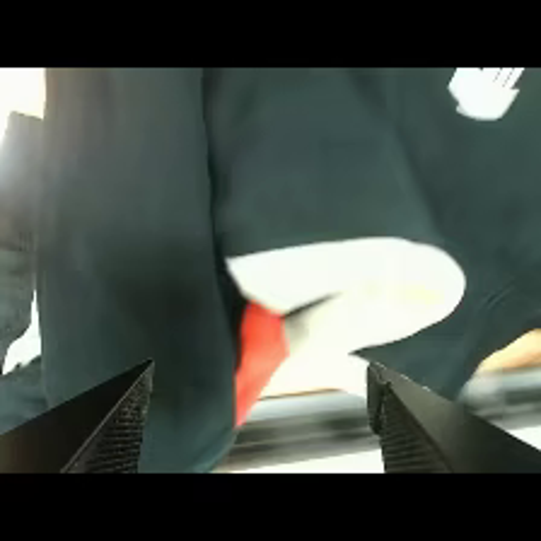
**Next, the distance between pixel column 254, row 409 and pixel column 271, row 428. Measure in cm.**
Roughly 1.7 centimeters.

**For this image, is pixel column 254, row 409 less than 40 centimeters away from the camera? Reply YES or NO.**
YES

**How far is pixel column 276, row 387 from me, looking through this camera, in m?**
Roughly 0.323 meters.

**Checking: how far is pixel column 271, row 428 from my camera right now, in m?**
0.330 meters from the camera.

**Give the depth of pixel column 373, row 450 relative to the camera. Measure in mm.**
Close to 352 millimeters.

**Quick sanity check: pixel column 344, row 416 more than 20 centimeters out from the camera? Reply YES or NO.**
YES

